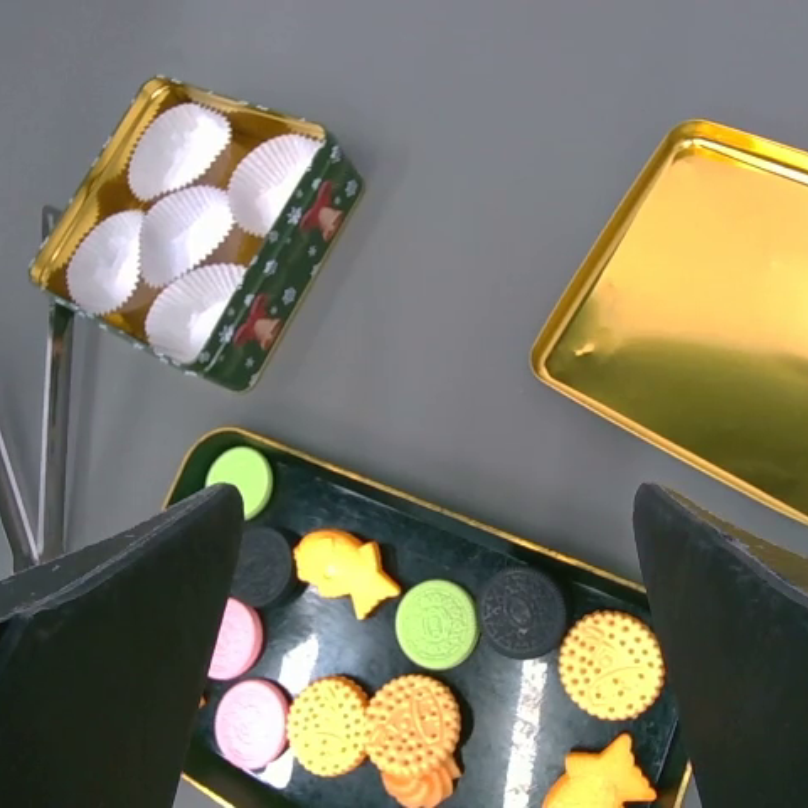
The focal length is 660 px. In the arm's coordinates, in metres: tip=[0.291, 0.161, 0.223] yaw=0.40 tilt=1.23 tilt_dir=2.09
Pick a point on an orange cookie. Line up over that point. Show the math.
Orange cookie: pixel (611, 665)
Where the gripper would land: (561, 578)
Offset right in the image ≈ 0.022 m
Offset up in the image ≈ -0.041 m
Image right, in the arm's axes = (cos(yaw), sin(yaw)) = (cos(0.40), sin(0.40)) = (0.921, 0.389)
Image up, in the arm's axes = (-sin(yaw), cos(yaw)) = (-0.389, 0.921)
Move = offset right × image right + offset up × image up = 0.022 × (0.921, 0.389) + (-0.041) × (-0.389, 0.921) = (0.036, -0.029) m
Target = tip + move = (0.291, 0.161) + (0.036, -0.029) = (0.327, 0.132) m
Length of the move = √(0.036² + (-0.029)²) = 0.046 m
Already lined up (within 0.02 m)? 0.046 ≥ 0.02, so no
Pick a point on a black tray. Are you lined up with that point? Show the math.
Black tray: pixel (522, 722)
Where the gripper would land: (561, 578)
Offset right in the image ≈ -0.023 m
Offset up in the image ≈ -0.068 m
Image right, in the arm's axes = (cos(yaw), sin(yaw)) = (cos(0.40), sin(0.40)) = (0.921, 0.389)
Image up, in the arm's axes = (-sin(yaw), cos(yaw)) = (-0.389, 0.921)
Move = offset right × image right + offset up × image up = -0.023 × (0.921, 0.389) + (-0.068) × (-0.389, 0.921) = (0.005, -0.072) m
Target = tip + move = (0.291, 0.161) + (0.005, -0.072) = (0.296, 0.089) m
Length of the move = √(0.005² + (-0.072)²) = 0.072 m
Lined up (within 0.02 m)? 0.072 ≥ 0.02, so no
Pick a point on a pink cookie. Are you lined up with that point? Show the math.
Pink cookie: pixel (253, 711)
Where the gripper would land: (561, 578)
Offset right in the image ≈ -0.171 m
Offset up in the image ≈ -0.067 m
Image right, in the arm's axes = (cos(yaw), sin(yaw)) = (cos(0.40), sin(0.40)) = (0.921, 0.389)
Image up, in the arm's axes = (-sin(yaw), cos(yaw)) = (-0.389, 0.921)
Move = offset right × image right + offset up × image up = -0.171 × (0.921, 0.389) + (-0.067) × (-0.389, 0.921) = (-0.131, -0.128) m
Target = tip + move = (0.291, 0.161) + (-0.131, -0.128) = (0.160, 0.033) m
Length of the move = √((-0.131)² + (-0.128)²) = 0.183 m
Lined up (within 0.02 m)? 0.183 ≥ 0.02, so no
